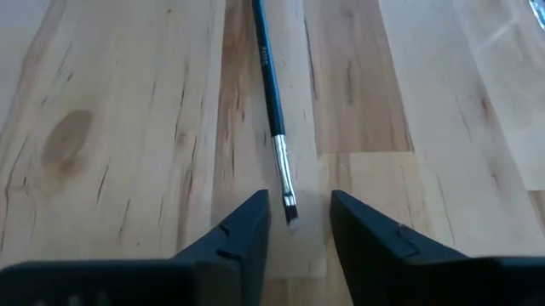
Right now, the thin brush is seven centimetres from the gripper tips.
